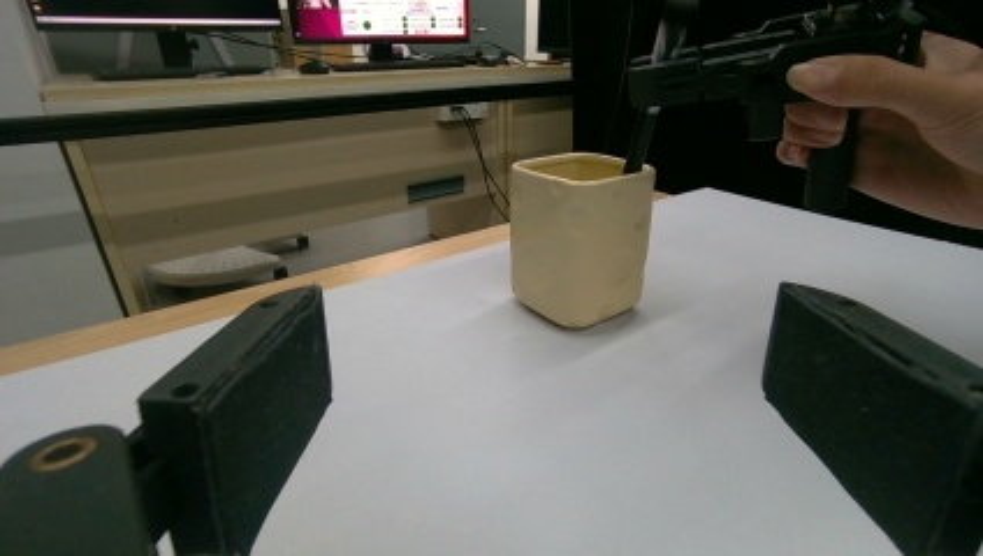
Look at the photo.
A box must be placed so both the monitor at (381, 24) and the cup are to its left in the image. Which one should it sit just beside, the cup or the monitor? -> The cup
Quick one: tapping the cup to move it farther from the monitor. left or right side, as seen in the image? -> Left
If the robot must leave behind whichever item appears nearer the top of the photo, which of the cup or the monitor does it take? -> The cup
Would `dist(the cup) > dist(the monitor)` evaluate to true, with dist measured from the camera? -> No
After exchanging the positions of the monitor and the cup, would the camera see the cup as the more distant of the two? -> Yes
